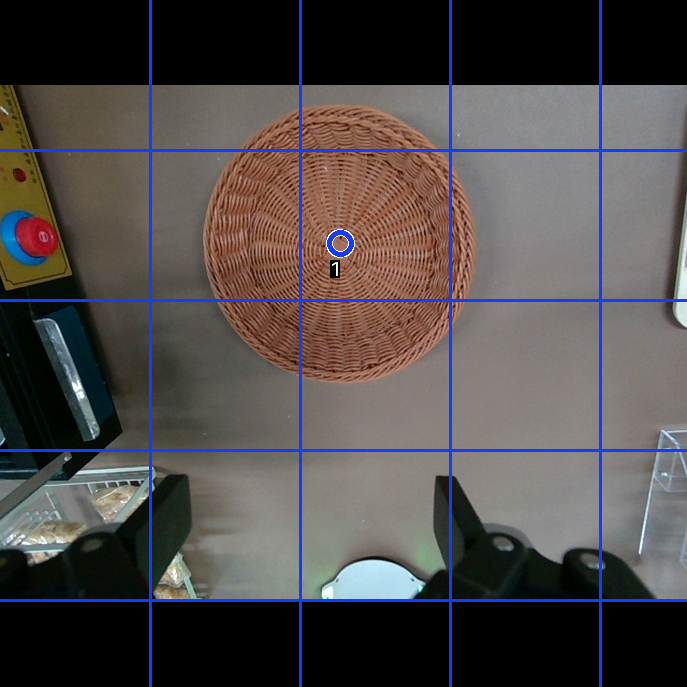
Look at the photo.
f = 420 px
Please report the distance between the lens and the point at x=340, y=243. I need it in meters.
Around 0.483 m.
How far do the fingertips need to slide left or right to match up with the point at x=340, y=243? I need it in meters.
Best guess: 0.008 m to the right.
